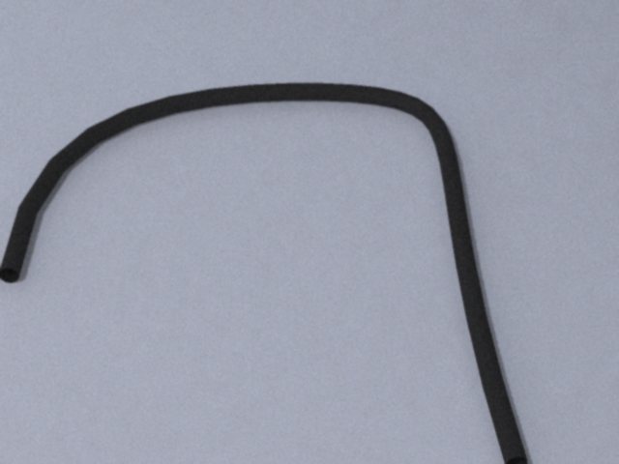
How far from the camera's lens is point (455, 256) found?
51.1 centimetres

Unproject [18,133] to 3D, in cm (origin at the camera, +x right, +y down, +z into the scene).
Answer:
(-10.0, -3.4, 55.9)

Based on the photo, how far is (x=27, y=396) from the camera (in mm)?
467

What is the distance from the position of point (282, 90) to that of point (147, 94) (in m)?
0.05

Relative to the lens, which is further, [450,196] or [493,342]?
[450,196]

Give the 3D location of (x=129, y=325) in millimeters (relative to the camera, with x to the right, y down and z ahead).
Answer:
(-54, 28, 490)

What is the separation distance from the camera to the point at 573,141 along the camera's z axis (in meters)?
0.56

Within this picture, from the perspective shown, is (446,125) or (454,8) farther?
(454,8)

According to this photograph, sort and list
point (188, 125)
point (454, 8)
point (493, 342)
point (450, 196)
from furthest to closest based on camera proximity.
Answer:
point (454, 8), point (188, 125), point (450, 196), point (493, 342)

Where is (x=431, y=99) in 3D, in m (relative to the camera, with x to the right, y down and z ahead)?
(0.044, -0.047, 0.580)

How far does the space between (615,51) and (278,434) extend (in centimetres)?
22.8

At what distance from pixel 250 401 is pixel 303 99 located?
0.14 meters

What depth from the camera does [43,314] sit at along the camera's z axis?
1.615ft

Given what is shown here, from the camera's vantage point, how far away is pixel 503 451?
0.45 m

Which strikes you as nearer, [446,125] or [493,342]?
[493,342]

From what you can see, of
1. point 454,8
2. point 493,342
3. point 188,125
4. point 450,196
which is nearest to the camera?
point 493,342

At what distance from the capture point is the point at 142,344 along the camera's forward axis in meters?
0.48

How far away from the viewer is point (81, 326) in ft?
1.60

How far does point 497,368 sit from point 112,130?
165mm

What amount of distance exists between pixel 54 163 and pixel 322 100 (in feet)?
0.33

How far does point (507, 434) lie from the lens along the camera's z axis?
45.2 cm

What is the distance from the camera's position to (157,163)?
0.55 m

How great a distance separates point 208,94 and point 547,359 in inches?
6.33
